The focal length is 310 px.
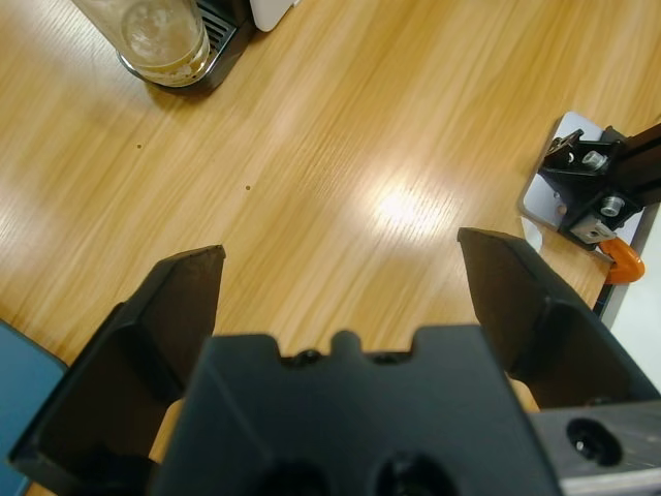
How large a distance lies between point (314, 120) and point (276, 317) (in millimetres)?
180

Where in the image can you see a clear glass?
(155, 36)

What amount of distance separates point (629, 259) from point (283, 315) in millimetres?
311

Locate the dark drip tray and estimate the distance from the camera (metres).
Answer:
[213, 48], 0.249 metres

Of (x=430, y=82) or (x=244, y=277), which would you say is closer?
(x=244, y=277)

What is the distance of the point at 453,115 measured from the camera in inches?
11.34

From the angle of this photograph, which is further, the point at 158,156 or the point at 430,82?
the point at 430,82

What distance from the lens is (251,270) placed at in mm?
264

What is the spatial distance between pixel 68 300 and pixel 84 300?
0.013 m

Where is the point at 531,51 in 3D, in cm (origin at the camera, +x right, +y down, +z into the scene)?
(19.2, -21.5, 29.9)

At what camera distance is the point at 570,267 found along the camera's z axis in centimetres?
28.5

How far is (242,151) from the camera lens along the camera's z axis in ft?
0.886

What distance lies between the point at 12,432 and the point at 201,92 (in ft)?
1.060

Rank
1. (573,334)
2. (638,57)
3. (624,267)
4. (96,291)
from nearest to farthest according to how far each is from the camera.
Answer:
(573,334) → (96,291) → (624,267) → (638,57)

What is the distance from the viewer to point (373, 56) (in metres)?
0.286

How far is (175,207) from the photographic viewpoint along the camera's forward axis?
26.2 cm

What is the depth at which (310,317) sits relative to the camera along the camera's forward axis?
265 mm

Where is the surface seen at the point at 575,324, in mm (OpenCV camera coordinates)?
(56, 13, 72)

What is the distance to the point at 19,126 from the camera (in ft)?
0.840
